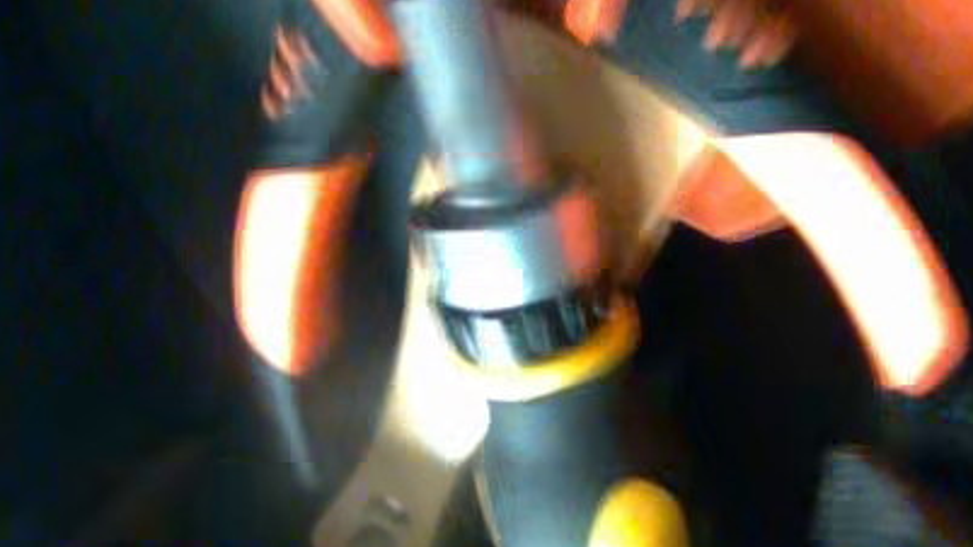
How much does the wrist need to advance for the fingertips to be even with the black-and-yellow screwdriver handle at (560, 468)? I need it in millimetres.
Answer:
6 millimetres
